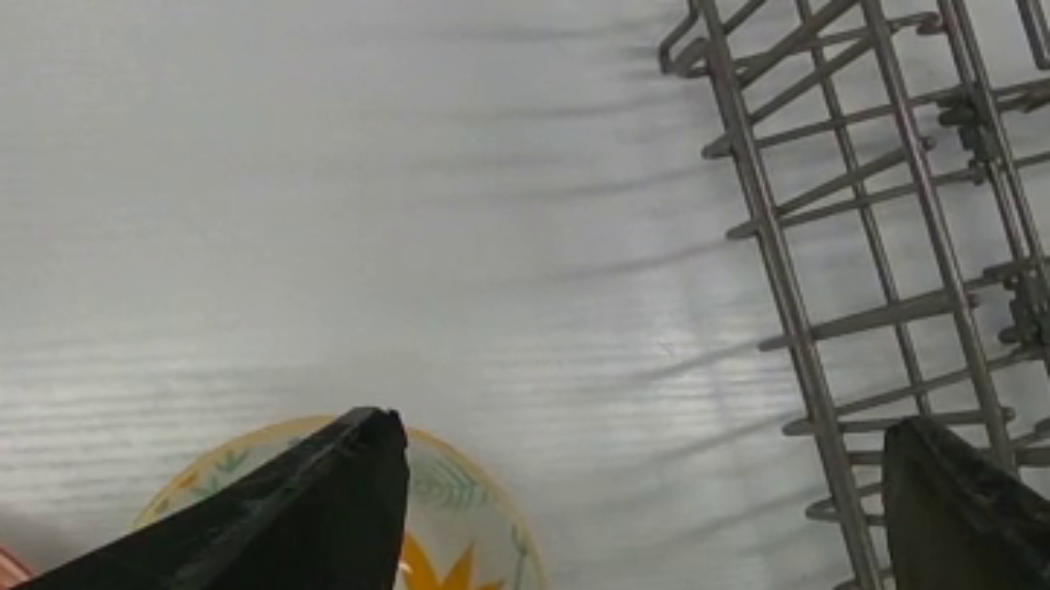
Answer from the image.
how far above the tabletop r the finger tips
9.6 inches.
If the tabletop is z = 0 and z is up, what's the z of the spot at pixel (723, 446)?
0.0 inches.
